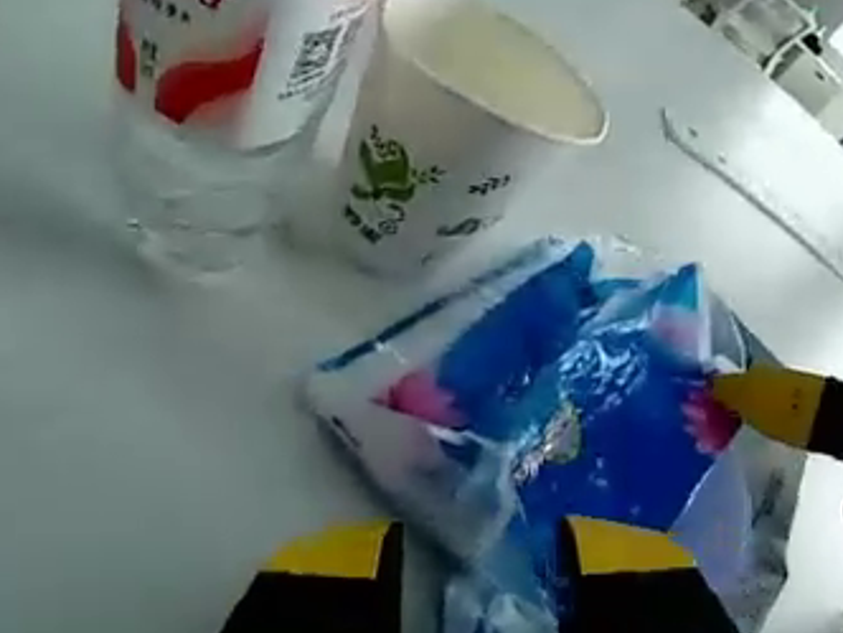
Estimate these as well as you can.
Measured across, the paper cup seen at (473, 102) comes to 5.6 centimetres.
The depth of the paper cup seen at (473, 102) is 12.3 centimetres.
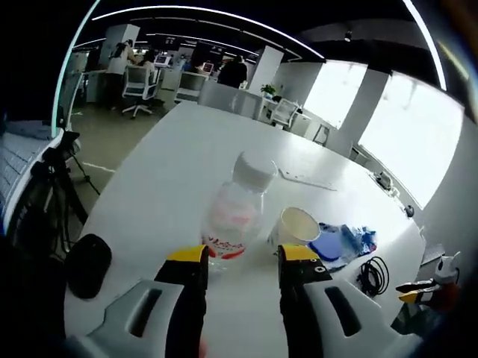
Measured across, the bottle seen at (233, 221) comes to 4.7 centimetres.
The depth of the bottle seen at (233, 221) is 12.8 centimetres.
